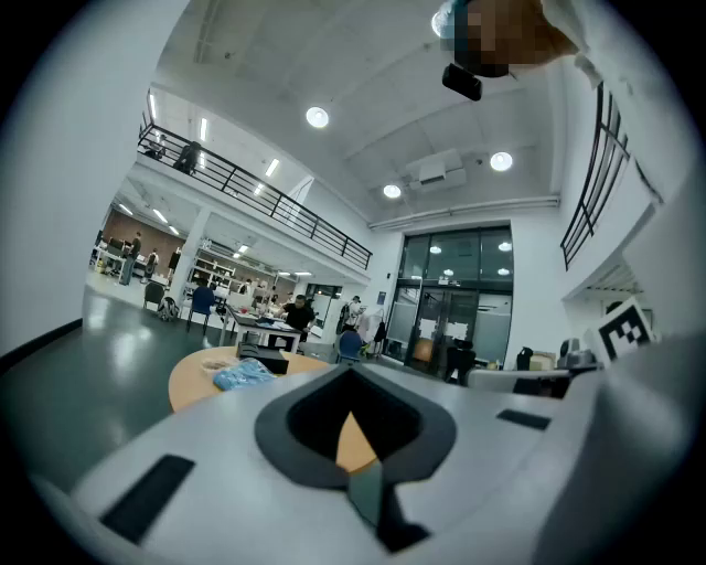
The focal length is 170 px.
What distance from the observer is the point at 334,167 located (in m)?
4.556

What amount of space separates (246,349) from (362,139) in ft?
17.287

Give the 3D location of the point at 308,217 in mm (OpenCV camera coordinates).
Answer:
(-1248, -1779, 4355)

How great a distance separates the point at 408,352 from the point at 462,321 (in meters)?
1.676

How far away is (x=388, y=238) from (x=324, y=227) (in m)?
2.497

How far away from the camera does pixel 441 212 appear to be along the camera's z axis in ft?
14.156

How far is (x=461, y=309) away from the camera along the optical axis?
12.662 feet

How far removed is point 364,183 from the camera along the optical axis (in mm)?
5248

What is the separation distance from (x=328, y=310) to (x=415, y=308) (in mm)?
3269

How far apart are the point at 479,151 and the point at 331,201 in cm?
442.5

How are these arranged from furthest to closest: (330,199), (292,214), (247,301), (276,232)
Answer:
(330,199), (292,214), (276,232), (247,301)

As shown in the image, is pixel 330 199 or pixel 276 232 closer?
pixel 276 232

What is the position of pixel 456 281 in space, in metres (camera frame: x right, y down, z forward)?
(2.809, -0.003, 4.135)

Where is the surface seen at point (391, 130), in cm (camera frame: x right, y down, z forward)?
(92.5, -372.9, 320.6)

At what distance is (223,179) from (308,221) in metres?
2.513

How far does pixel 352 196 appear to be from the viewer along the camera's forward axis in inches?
210.68

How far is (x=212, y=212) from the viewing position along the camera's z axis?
8.568 feet

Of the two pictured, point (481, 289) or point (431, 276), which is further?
point (431, 276)

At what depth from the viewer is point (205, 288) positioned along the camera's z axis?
7.912 ft

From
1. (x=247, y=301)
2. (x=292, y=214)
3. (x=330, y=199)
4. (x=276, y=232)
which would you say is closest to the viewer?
(x=247, y=301)

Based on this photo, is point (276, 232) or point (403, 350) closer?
point (276, 232)

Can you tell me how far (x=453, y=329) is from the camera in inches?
150.84

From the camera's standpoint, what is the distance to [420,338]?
431.8 centimetres
